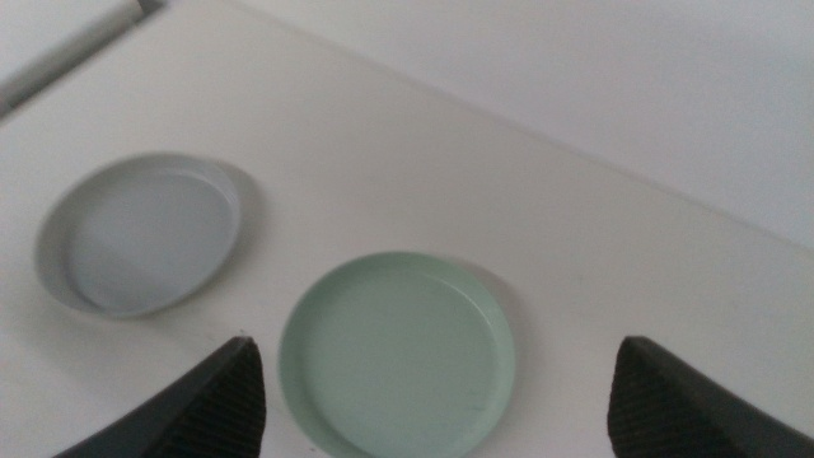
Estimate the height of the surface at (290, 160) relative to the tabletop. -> 0 cm.
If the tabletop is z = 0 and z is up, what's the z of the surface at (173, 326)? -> 0 cm.
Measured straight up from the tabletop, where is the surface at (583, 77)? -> 8 cm.
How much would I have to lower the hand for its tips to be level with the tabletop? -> 34 cm.
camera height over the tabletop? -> 45 cm.
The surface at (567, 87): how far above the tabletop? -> 7 cm.
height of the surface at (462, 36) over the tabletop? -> 8 cm.
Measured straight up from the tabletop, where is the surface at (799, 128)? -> 11 cm.
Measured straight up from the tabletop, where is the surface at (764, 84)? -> 14 cm.
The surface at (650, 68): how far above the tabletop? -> 12 cm.
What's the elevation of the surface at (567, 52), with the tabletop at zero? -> 11 cm.
